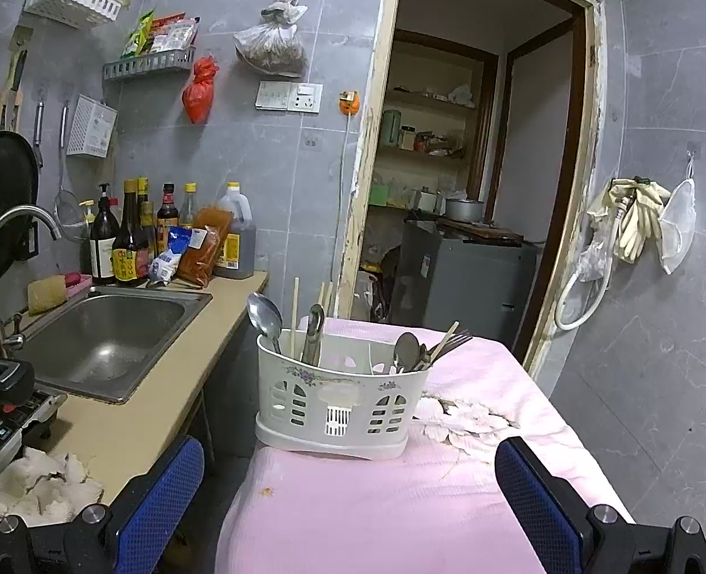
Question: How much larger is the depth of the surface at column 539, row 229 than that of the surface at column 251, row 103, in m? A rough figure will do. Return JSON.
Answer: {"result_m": 0.62}

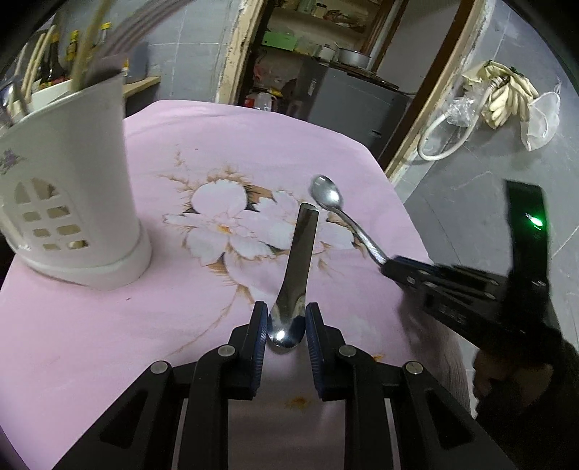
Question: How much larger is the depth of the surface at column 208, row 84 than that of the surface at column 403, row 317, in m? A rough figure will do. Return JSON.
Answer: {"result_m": 0.35}

